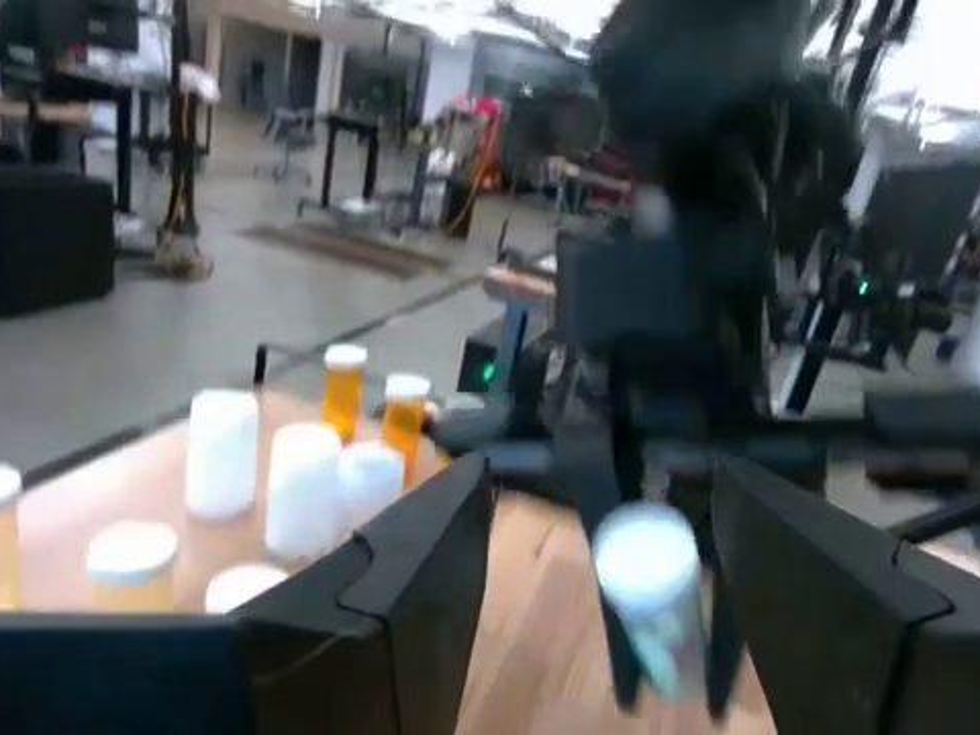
Aligning the claw with the capped bottle at x=646, y=595 in the gripper frame takes 0.014 metres to the right and 0.060 metres down.
The approach-axis offset between the TCP and the capped bottle at x=646, y=595 is 0.048 metres.
